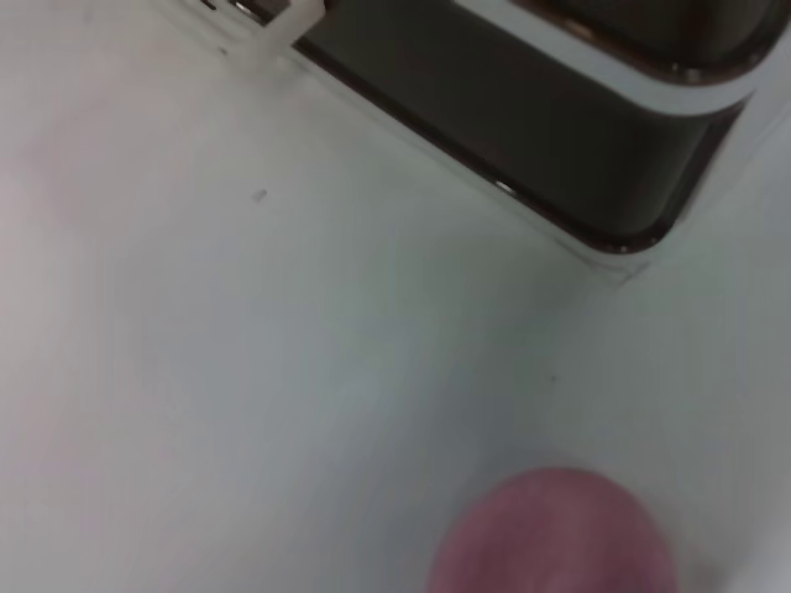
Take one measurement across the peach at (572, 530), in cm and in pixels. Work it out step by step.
Physical size: about 5.6 cm
Edge pixels: (450, 530), (658, 530)
Apparent size = 658 - 450 = 208 px
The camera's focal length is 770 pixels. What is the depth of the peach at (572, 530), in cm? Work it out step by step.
Distance from the camera = focal length * physical size / apparent size = 770 * 5.6 / 208 = 20.7 cm
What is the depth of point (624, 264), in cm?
23.7
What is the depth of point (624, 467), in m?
0.218
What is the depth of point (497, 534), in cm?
21.1
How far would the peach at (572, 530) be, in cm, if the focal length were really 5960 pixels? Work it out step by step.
Distance from the camera = focal length * physical size / apparent size = 5960 * 5.6 / 208 = 160.5 cm
